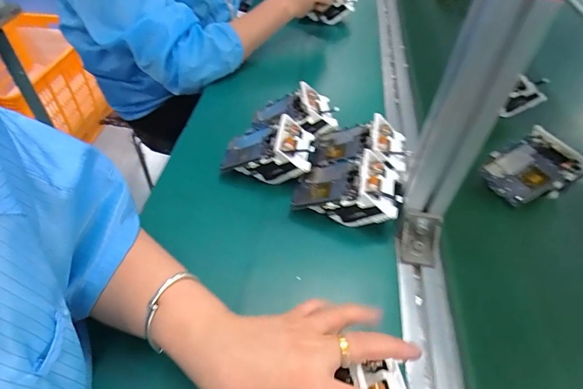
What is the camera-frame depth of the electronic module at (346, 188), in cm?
42.5
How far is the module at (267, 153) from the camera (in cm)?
47.5
